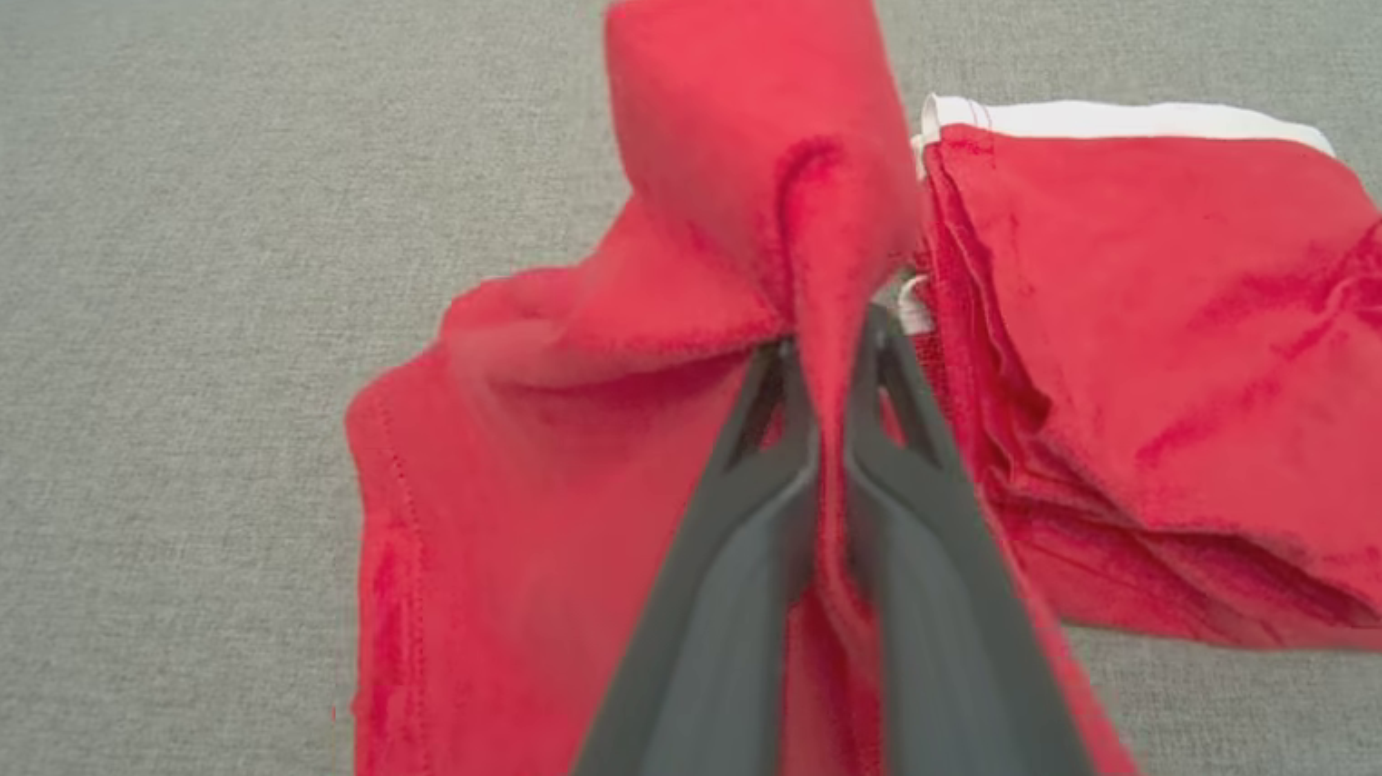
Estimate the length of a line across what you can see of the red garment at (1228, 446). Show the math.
True span: about 15.3 cm
Edges: (1223, 643), (1238, 138)
Span in pixels = sqrt((1238 - 1223)^2 + (643 - 138)^2) = 505 px
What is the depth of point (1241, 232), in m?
0.27
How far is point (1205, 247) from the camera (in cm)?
26.0
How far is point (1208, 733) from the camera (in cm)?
22.7
